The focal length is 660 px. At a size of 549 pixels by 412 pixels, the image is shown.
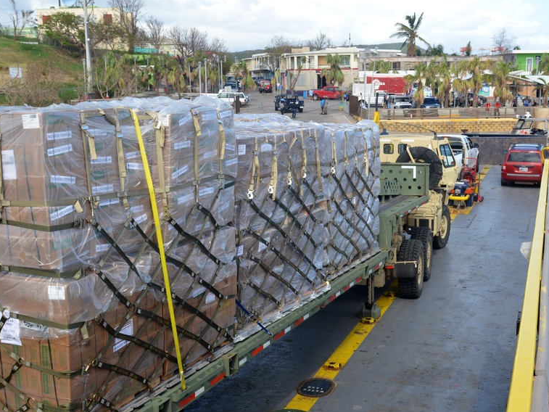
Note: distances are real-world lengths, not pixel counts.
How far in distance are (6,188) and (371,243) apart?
6.22 meters

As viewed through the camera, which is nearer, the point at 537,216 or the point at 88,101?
the point at 88,101

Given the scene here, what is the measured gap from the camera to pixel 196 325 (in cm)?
555

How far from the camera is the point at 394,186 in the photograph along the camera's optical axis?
12.5 m

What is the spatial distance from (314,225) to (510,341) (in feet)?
12.0

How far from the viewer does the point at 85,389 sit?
4.39 meters

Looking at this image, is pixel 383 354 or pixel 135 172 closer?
pixel 135 172

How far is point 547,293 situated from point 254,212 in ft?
9.89

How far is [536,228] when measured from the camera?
235 inches

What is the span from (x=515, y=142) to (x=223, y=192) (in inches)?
1048

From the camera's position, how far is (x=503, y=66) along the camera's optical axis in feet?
160

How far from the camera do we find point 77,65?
6318 cm

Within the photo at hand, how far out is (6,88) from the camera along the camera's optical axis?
30.9 m

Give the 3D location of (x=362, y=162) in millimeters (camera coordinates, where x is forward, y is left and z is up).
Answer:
(9241, -1244, 617)

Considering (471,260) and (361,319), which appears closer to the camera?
(361,319)

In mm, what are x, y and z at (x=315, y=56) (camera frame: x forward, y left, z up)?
(79847, -4931, 18180)

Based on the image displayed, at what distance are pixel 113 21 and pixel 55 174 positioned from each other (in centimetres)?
6750

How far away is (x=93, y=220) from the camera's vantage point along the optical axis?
4.45m

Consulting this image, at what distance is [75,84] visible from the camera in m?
49.1

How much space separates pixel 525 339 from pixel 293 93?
63.8 metres

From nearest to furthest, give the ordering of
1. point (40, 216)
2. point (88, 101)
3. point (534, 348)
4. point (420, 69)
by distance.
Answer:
point (534, 348), point (40, 216), point (88, 101), point (420, 69)

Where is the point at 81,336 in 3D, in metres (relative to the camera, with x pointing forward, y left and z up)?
(4.34, 1.27, -0.86)

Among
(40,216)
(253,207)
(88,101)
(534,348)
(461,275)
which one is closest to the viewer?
(534,348)
